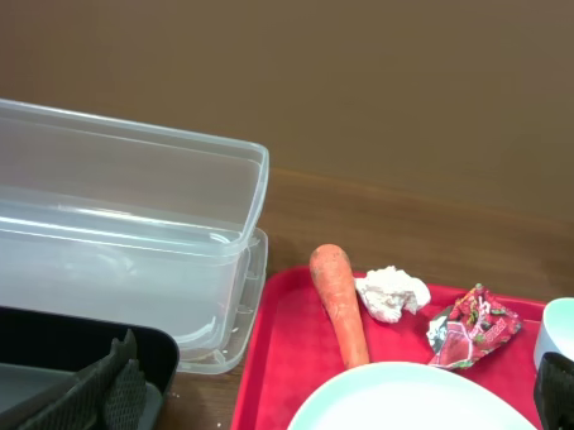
tool tip to the plate at column 405, row 409 along axis: 12.7 centimetres
the carrot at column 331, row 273 offset from fingertips along pointing direction: 22.8 centimetres
the plate at column 405, row 409 horizontal side vs hand: Right
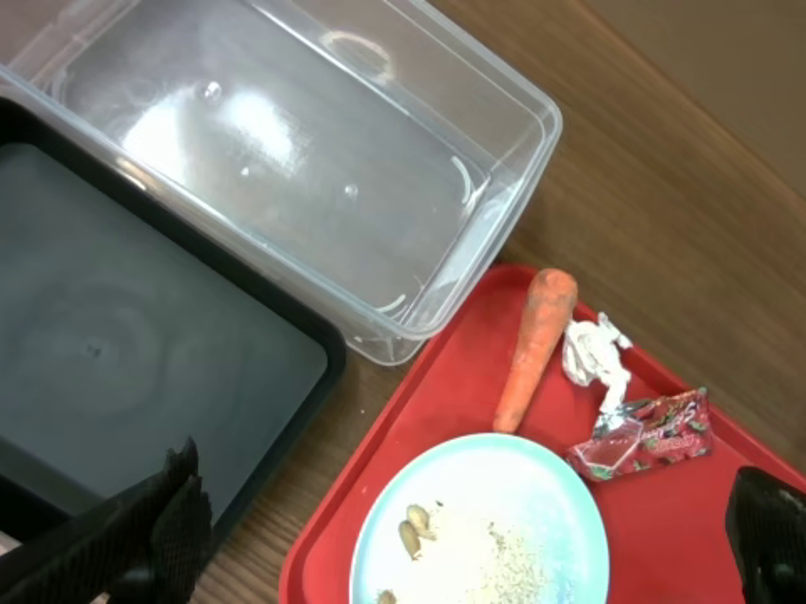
tool tip to the plate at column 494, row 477 along axis: 22.3 centimetres
the carrot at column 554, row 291 offset from fingertips along pointing direction: 28.7 centimetres
the plate horizontal side vs hand: Right
